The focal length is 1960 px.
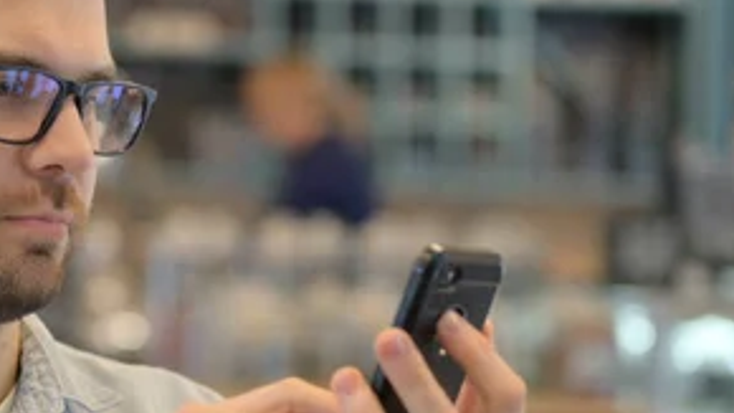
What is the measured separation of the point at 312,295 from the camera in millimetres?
4532

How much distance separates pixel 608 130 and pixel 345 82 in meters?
1.15

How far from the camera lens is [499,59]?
27.7 feet

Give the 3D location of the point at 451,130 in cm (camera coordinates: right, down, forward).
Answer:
(36, -32, 834)

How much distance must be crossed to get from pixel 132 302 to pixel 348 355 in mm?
1082

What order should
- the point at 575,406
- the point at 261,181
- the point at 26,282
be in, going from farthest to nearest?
the point at 261,181
the point at 575,406
the point at 26,282

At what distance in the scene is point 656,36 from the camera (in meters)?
8.75

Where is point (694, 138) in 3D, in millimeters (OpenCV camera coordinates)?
(1414, -294, 8604)

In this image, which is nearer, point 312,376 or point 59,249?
point 59,249

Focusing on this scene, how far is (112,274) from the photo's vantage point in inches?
217

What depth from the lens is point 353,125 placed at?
23.5 ft

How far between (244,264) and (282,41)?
3.79m

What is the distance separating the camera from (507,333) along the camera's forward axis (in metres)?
4.80

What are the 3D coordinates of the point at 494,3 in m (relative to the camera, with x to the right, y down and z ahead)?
(0.54, -0.86, 8.43)

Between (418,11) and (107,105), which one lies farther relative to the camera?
(418,11)

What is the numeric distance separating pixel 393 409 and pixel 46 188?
1.23ft

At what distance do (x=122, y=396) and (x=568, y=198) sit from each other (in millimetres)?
6745

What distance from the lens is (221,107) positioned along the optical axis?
8.25 metres

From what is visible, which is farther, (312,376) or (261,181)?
(261,181)

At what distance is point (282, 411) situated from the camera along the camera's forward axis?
1.31 metres

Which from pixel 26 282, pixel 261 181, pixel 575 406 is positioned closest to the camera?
pixel 26 282

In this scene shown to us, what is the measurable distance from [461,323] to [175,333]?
3345mm

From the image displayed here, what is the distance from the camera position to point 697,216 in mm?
6077
